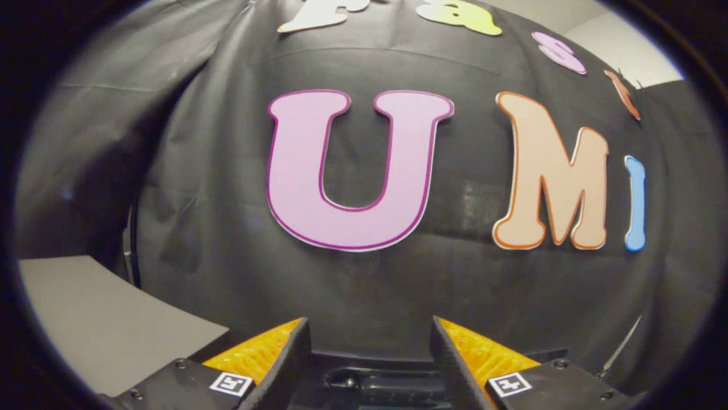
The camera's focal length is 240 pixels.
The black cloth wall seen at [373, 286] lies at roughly 14.8 inches from the camera.
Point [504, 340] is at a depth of 13.5 inches.
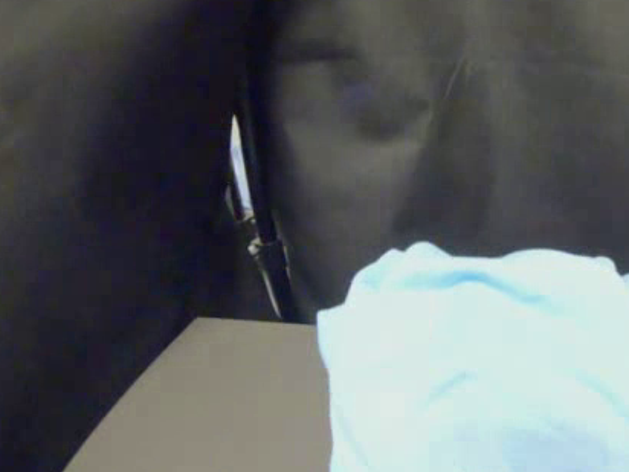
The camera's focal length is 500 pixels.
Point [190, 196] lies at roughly 16.3 inches from the camera.
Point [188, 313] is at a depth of 16.5 inches.
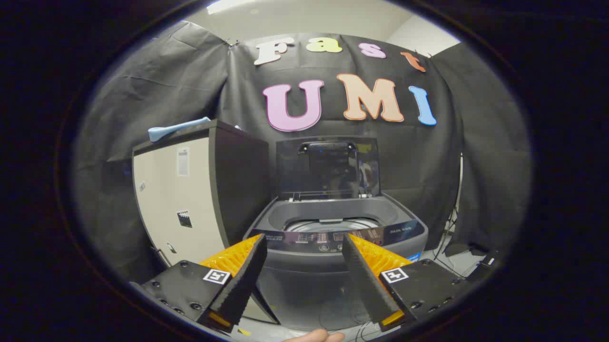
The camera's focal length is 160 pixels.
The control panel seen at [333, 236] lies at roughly 10.5 inches from the camera.
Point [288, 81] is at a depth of 26.0 inches.
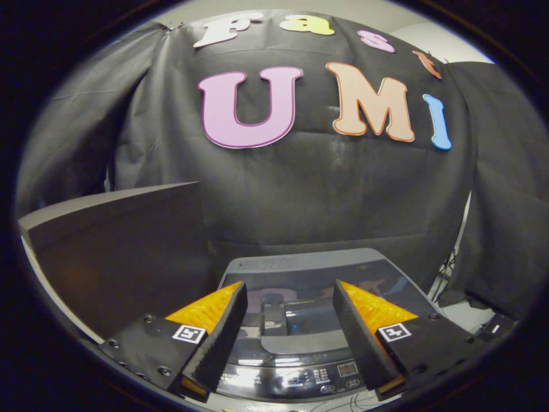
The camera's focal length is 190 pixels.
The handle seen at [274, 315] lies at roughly 10.1 inches from the camera.
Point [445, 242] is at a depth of 19.4 inches.
